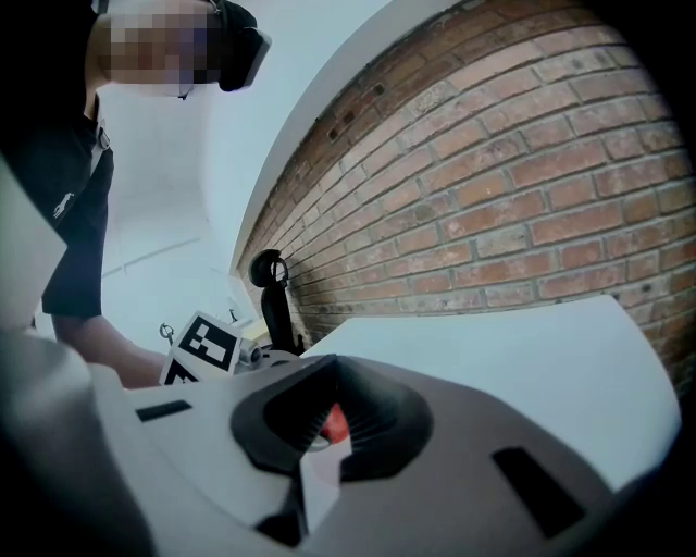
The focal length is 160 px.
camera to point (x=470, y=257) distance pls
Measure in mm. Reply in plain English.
306mm or so.

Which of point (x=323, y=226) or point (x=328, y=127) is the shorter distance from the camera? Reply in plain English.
That's point (x=328, y=127).

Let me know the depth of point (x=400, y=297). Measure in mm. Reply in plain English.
Looks like 468mm.

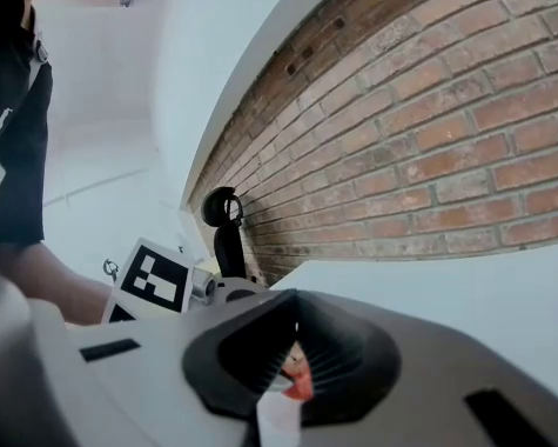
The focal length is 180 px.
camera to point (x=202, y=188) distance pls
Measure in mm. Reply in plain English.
1401mm or so.

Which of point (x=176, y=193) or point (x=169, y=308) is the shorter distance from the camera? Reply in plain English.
That's point (x=169, y=308).

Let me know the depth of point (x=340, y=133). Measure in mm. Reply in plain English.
Looks like 387mm.

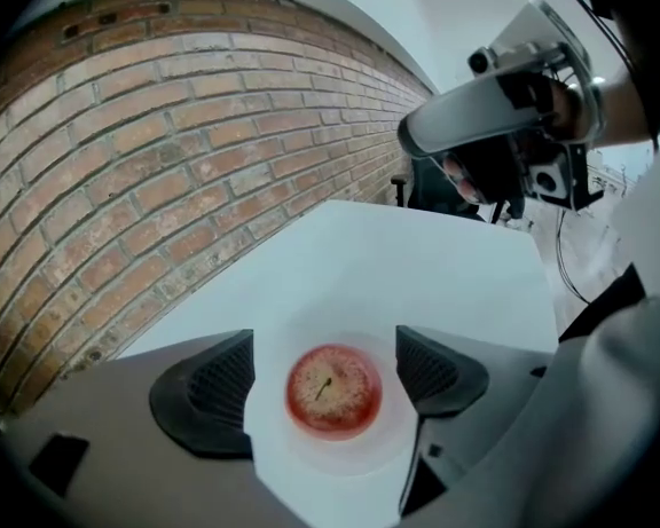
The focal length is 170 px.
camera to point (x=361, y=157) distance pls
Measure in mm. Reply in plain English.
666mm or so.

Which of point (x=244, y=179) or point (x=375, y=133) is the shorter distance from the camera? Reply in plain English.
That's point (x=244, y=179).

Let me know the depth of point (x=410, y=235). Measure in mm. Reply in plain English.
Looks like 328mm.

